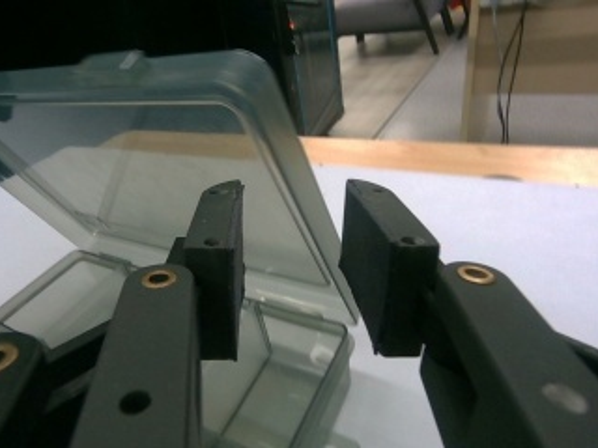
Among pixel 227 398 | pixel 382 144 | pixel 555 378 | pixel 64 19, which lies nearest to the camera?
pixel 555 378

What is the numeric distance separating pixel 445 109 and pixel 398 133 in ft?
1.10

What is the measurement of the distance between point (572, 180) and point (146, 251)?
34.0 cm

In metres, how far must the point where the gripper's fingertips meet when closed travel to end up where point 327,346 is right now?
0.09

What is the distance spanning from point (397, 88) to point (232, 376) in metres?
2.60

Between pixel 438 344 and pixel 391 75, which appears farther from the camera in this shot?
pixel 391 75

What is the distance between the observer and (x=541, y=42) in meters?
1.22

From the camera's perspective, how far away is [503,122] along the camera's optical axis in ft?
4.62

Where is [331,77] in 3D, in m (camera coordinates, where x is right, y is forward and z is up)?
(0.159, 2.037, 0.730)

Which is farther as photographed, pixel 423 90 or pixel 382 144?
pixel 423 90

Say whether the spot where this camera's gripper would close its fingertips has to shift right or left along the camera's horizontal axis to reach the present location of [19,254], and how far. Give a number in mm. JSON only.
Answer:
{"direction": "left", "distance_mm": 250}

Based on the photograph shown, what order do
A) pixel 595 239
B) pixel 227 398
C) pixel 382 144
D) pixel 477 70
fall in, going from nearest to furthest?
pixel 227 398, pixel 595 239, pixel 382 144, pixel 477 70

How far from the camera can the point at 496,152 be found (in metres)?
0.41

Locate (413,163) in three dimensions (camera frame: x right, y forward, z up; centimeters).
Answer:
(11.3, 41.5, 6.1)

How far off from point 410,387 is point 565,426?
6.43 inches

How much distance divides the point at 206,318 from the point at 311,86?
5.900 ft

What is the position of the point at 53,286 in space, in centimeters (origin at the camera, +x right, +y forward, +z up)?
(-15.8, 24.8, -4.0)

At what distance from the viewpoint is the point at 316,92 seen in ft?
6.05

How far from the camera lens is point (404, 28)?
312.8cm

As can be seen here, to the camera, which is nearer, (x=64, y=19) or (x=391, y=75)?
(x=64, y=19)

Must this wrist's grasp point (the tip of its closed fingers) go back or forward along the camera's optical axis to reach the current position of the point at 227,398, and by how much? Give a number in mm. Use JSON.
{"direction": "forward", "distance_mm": 74}

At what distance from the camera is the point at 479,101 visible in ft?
4.85

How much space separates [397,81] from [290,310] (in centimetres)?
271.3

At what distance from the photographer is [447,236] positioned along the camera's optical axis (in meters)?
0.29

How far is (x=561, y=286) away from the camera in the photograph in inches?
9.32

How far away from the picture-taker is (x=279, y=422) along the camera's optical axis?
19.1 centimetres

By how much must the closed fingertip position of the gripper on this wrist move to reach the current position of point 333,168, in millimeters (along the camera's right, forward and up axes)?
(32, 274, 58)
